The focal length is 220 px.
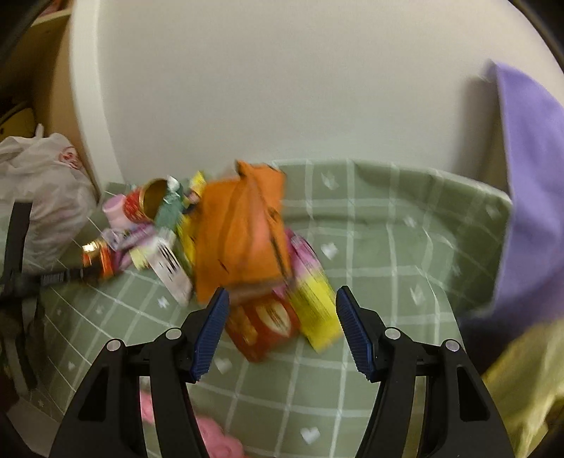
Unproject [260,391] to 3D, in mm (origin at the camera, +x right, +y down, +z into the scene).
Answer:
(-20, 138, 158)

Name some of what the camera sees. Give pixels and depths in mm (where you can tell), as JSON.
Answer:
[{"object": "orange bag", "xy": [243, 232], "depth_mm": 186}, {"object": "yellow packet", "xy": [315, 306], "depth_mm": 196}, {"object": "white plastic bag", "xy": [38, 190]}, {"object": "yellow bag", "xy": [521, 384]}, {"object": "red packet", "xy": [262, 325], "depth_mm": 184}]

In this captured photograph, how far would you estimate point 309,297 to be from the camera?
20.0cm

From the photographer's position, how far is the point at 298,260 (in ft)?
0.713

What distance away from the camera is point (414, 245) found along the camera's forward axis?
0.194 meters

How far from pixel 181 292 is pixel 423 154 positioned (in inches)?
12.43

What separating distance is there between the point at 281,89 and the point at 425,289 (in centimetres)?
26.1

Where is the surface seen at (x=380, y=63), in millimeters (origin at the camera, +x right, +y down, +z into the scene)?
(102, -181, 154)

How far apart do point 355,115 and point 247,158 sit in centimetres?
15.3

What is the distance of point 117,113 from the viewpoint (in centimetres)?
26.7

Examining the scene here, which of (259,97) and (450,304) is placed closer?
(450,304)

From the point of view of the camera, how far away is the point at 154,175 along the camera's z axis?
1.160 feet

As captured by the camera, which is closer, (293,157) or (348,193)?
(348,193)

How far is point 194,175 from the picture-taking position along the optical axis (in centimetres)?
32.9

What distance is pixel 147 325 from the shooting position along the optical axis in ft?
0.664

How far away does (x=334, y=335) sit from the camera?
0.192m

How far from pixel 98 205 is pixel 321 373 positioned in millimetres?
428

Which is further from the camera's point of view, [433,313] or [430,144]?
[430,144]
